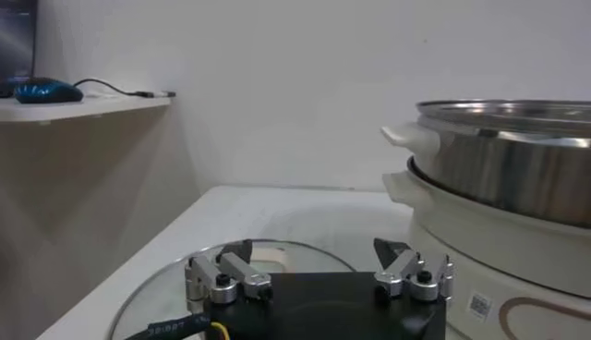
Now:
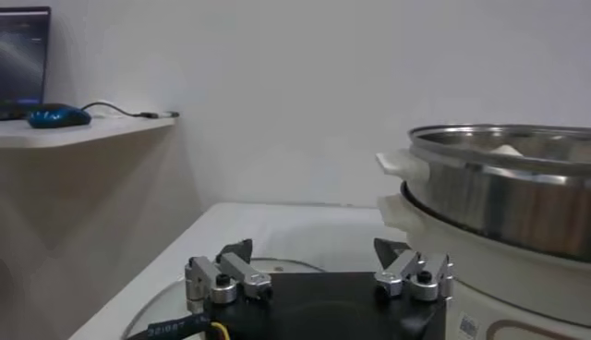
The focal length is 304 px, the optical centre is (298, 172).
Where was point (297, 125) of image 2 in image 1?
[298, 105]
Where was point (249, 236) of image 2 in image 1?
[248, 218]
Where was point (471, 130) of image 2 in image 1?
[482, 106]
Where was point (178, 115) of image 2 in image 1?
[175, 94]
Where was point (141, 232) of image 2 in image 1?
[138, 216]
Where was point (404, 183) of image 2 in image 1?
[412, 159]
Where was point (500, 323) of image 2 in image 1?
[514, 301]
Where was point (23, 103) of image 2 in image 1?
[12, 81]
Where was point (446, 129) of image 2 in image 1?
[456, 105]
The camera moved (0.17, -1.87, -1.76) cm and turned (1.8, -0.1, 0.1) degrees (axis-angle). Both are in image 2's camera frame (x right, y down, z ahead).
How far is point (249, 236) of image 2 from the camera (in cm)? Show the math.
Same point in image 1: (248, 218)
Lens distortion: small
Without the rotation = (248, 218) rotated by (-1.8, 0.1, -0.1) degrees = (248, 228)
Shift in y = 228 − 236 = -8 px, too small to triangulate
Depth ≈ 58.3 cm
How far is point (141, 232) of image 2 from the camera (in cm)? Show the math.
Same point in image 1: (138, 216)
Lens distortion: small
Without the rotation = (138, 216) rotated by (-1.8, 0.1, -0.1) degrees = (138, 226)
Shift in y = 226 − 232 = -6 px, too small to triangulate
Depth ≈ 80.3 cm
